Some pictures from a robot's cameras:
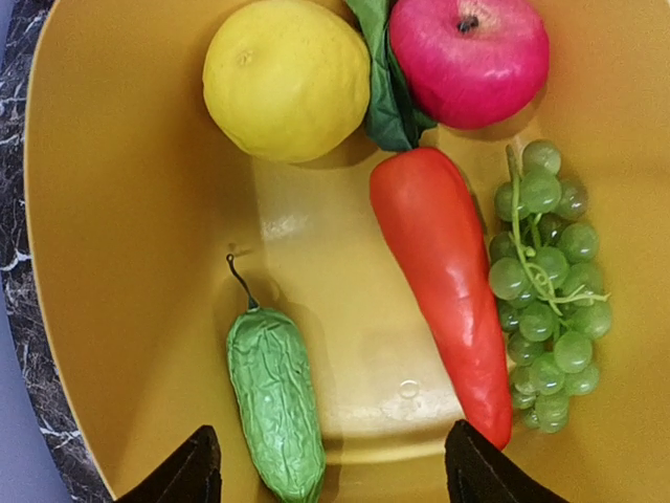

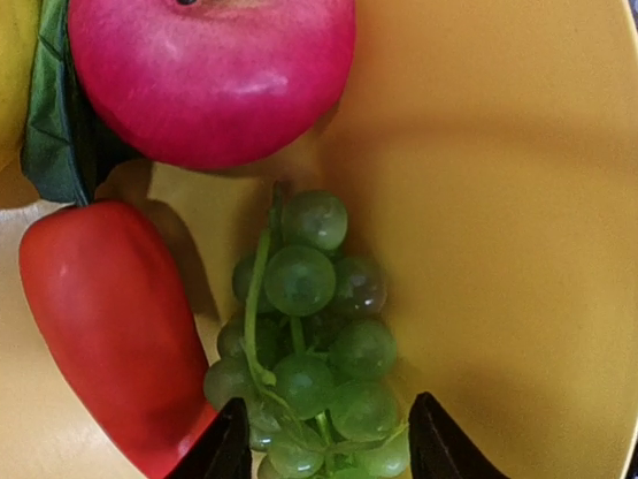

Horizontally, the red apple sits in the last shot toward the left.
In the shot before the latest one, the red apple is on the right.
